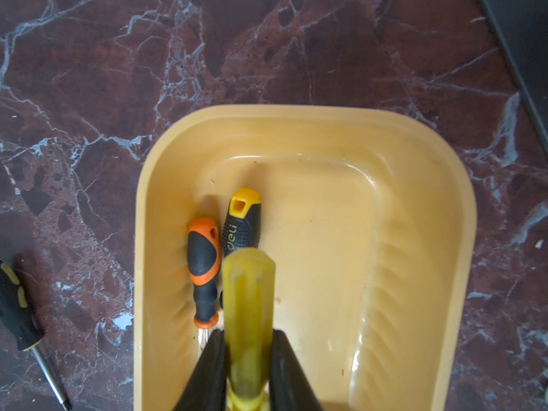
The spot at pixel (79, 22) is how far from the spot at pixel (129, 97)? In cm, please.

6.9 cm.

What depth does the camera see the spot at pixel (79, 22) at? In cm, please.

17.0 cm.

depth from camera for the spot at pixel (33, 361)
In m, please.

0.205 m.

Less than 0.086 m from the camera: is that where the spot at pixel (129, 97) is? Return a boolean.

False

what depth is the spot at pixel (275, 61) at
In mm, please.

171 mm.

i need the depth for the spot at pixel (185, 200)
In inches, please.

6.3 in.

